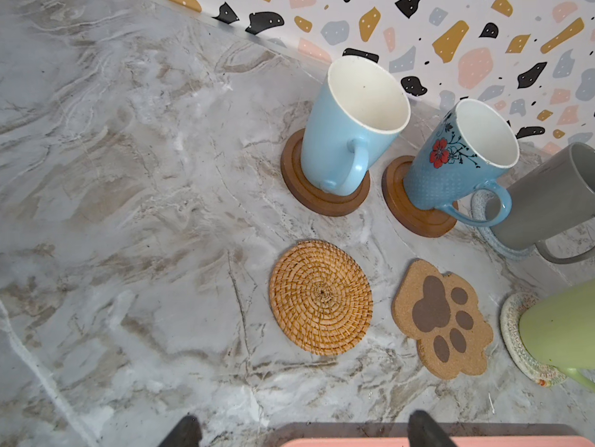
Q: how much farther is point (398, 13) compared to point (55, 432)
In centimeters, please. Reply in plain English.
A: The camera's distance to point (398, 13) is greater than its distance to point (55, 432) by 24.8 cm.
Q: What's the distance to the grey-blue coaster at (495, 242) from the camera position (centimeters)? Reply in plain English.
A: The grey-blue coaster at (495, 242) sits 42.2 cm from the camera.
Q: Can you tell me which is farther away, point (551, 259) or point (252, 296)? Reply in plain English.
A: Given point (551, 259) and point (252, 296), the farther one from the lens is point (551, 259).
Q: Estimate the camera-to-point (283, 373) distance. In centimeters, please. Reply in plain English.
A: Point (283, 373) is at a depth of 26.4 cm.
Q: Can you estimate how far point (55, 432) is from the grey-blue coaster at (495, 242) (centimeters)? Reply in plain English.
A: The distance separating the grey-blue coaster at (495, 242) and point (55, 432) is roughly 48.7 cm.
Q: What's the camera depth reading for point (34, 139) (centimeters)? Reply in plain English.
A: Point (34, 139) lies at roughly 28.5 cm from the camera.
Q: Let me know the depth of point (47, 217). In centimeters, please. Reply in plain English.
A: Point (47, 217) sits 25.9 cm from the camera.
